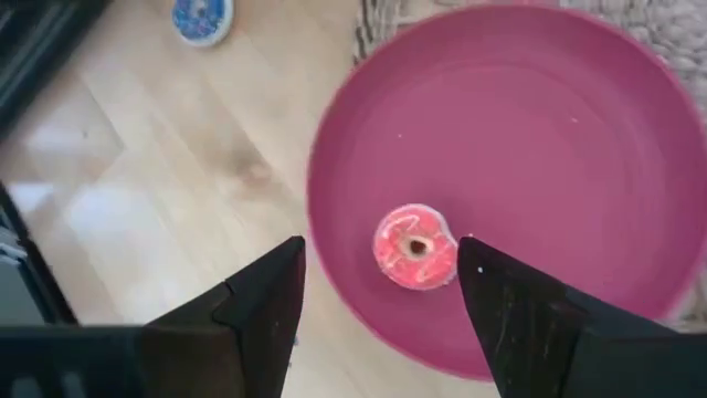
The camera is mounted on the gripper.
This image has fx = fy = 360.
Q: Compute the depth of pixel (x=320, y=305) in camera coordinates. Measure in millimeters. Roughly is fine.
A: 251
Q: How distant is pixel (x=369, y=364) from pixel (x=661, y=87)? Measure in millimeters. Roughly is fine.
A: 224
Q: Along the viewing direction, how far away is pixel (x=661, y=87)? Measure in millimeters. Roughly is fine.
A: 169
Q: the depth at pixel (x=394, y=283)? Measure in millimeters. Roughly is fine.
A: 220
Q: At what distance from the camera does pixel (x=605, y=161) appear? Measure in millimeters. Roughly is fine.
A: 191
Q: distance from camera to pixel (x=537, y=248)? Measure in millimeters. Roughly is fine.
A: 201
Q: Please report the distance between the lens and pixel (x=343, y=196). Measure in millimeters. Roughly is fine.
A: 230
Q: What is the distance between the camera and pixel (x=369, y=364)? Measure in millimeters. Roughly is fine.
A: 239
